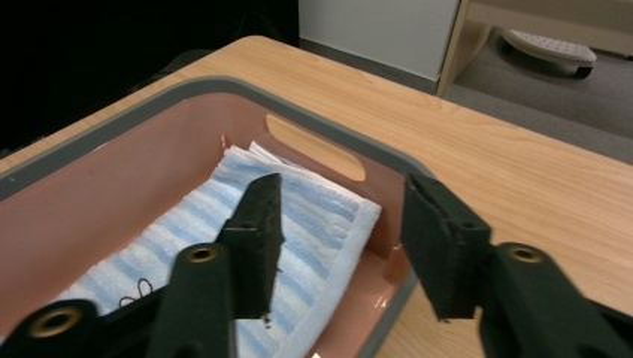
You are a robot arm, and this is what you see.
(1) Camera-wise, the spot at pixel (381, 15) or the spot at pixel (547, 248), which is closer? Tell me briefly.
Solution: Pretty sure it's the spot at pixel (547, 248).
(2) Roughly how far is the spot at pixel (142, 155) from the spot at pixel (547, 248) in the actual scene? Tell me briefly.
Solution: Roughly 28.5 centimetres.
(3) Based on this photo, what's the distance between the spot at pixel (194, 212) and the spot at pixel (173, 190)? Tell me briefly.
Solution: roughly 3.7 centimetres
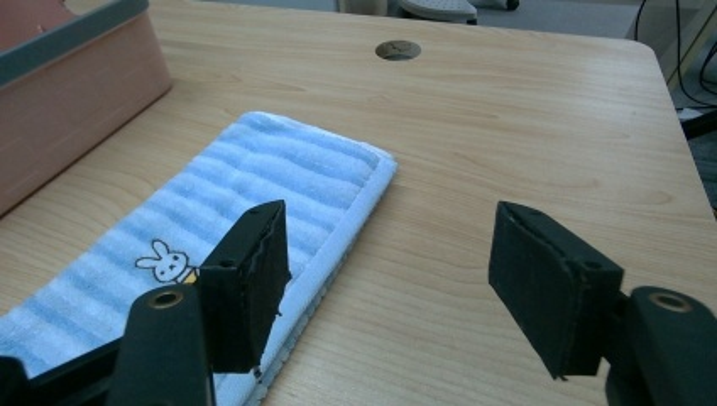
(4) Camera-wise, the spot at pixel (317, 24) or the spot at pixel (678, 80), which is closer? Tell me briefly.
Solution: Pretty sure it's the spot at pixel (317, 24).
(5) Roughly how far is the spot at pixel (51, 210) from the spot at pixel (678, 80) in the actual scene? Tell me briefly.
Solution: Roughly 162.6 centimetres.
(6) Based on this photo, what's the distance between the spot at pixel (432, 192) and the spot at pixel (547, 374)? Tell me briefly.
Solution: roughly 12.4 centimetres
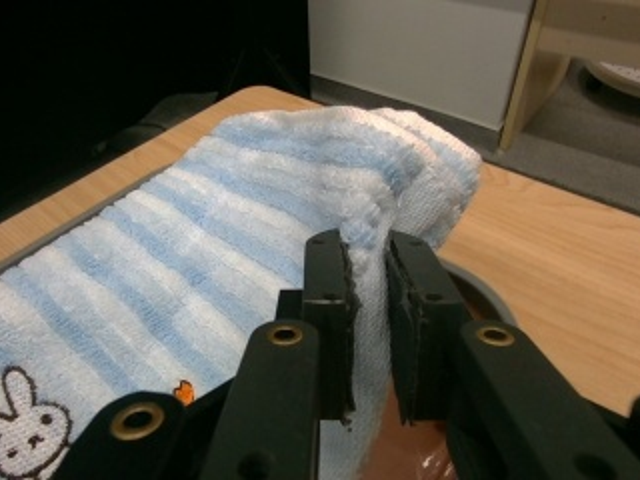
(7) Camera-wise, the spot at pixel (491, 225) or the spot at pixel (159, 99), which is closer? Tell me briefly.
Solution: Pretty sure it's the spot at pixel (491, 225).
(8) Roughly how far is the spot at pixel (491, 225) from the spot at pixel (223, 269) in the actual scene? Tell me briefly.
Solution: Roughly 23.3 centimetres.
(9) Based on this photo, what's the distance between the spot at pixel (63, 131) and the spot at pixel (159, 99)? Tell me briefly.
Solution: roughly 27.0 centimetres
